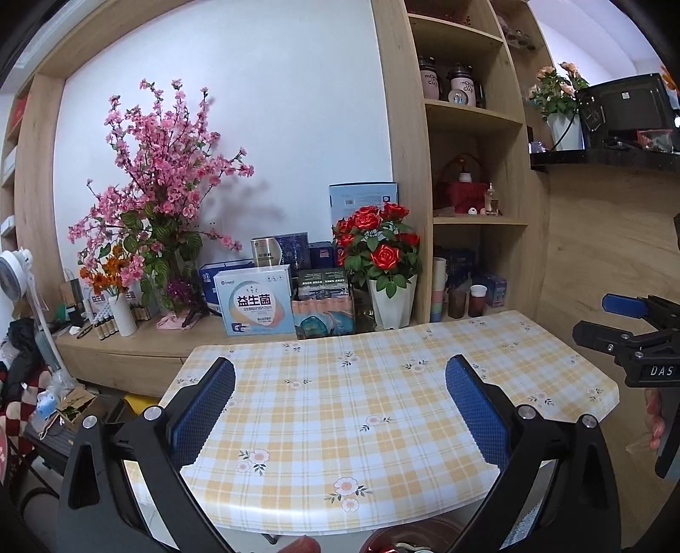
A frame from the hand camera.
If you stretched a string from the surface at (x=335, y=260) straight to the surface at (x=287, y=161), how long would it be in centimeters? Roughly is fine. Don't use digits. Forty-seven centimetres.
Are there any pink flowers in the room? Yes, on the left.
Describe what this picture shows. A robot gripper's two dark jaws reach over a cloth-covered table in a room with wooden shelves, flower arrangements and assorted boxes along the wall.
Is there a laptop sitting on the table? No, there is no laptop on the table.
